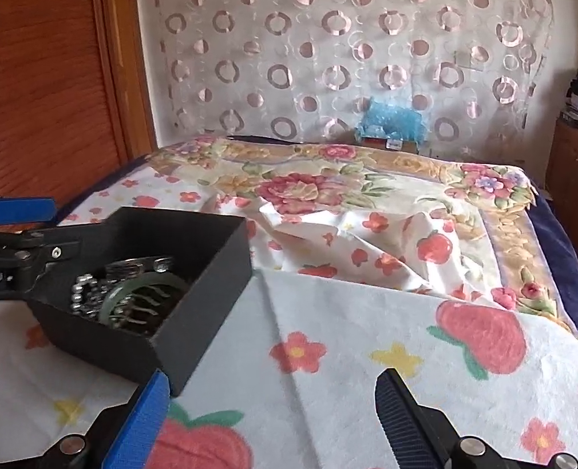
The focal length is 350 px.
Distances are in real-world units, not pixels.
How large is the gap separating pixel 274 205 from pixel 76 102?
778 millimetres

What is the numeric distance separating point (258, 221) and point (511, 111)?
1.628m

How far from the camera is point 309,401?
0.189 m

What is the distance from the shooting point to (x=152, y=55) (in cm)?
195.8

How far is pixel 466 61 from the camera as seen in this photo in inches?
61.14

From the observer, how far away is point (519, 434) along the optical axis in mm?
153

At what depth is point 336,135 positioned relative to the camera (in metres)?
2.007

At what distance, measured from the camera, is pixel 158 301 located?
24.6cm

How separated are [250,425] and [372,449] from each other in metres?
0.070

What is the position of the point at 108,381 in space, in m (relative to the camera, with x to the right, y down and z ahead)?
(-0.122, 0.095, 0.199)

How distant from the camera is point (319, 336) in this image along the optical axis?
0.762ft

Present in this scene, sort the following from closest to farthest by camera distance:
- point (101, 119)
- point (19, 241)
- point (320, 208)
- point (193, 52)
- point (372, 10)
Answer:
point (19, 241) → point (320, 208) → point (101, 119) → point (372, 10) → point (193, 52)

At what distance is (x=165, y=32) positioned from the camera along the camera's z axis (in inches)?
73.29

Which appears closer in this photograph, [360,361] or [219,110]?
[360,361]

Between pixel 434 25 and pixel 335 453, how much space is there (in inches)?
78.36

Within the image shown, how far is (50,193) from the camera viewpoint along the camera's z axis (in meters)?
0.938

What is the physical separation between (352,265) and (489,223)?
520 millimetres

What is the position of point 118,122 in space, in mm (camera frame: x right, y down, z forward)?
(-649, -459, 1214)

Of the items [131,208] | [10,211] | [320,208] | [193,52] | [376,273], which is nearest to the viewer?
[10,211]

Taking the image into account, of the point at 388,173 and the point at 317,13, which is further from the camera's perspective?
the point at 317,13

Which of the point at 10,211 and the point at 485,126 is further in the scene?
the point at 485,126

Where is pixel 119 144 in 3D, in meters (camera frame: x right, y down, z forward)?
(-0.654, -0.374, 1.246)

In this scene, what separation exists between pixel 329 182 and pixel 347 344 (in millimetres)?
933
